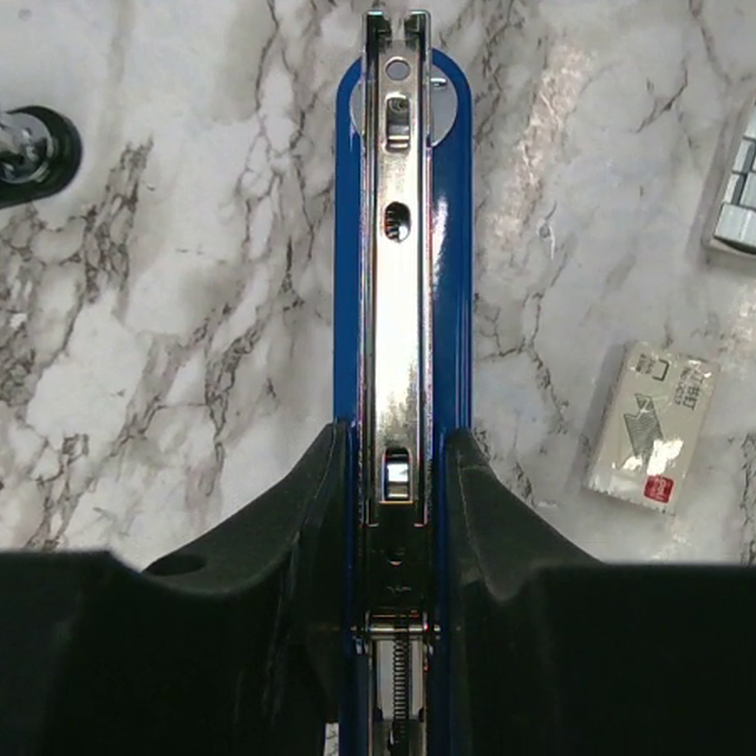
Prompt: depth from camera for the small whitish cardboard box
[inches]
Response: ~9 in

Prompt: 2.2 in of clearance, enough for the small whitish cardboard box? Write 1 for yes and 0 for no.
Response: 1

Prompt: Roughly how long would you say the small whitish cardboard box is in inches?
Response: ~2 in

